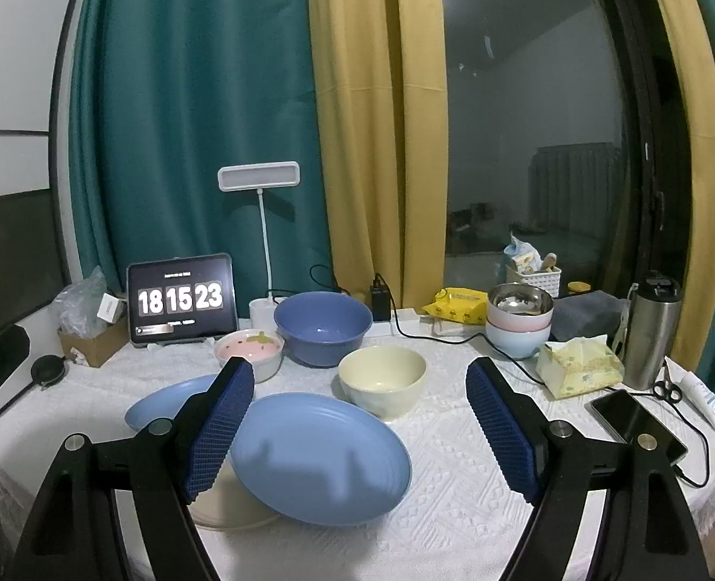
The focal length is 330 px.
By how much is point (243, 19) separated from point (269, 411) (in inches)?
29.01

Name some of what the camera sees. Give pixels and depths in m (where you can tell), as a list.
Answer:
- tablecloth-covered table [449,510]: 0.269 m
- dark glass door [530,107]

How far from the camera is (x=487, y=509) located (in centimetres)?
26.1

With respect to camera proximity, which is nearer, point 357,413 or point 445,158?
point 357,413

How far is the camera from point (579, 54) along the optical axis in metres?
0.858

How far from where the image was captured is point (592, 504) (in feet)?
0.726

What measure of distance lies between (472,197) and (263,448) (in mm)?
861

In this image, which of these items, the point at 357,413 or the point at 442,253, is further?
the point at 442,253

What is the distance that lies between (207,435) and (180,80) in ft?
2.539

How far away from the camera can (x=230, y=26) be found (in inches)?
19.39

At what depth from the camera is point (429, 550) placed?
0.748ft

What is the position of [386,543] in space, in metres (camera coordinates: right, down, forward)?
(0.027, 0.235, 0.241)

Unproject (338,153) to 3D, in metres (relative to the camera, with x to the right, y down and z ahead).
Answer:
(-0.035, -0.257, 0.585)

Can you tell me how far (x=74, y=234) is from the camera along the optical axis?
0.563 metres

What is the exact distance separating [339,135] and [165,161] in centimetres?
40.1

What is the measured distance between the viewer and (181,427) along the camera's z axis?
2.90 inches

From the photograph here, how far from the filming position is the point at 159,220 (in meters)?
0.650

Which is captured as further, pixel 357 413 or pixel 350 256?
pixel 350 256
